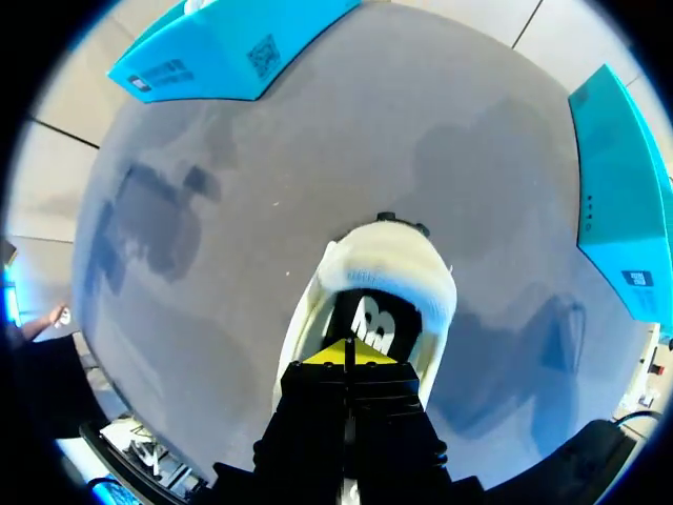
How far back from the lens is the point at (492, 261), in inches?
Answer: 6.6in.
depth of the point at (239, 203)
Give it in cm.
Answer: 18.2cm.
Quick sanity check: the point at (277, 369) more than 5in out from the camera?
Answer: Yes.
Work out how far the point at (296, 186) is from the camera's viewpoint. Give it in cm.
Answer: 17.9cm.
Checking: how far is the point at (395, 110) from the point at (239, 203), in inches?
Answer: 6.8in.
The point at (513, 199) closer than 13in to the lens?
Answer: Yes.
